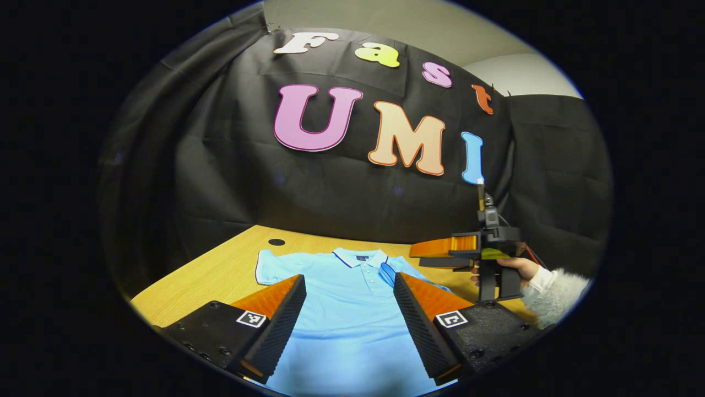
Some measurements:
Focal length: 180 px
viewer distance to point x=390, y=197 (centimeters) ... 64.3
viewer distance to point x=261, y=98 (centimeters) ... 52.7
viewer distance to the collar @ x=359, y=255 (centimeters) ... 50.9
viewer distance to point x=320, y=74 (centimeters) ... 55.0
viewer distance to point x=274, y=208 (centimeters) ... 60.4
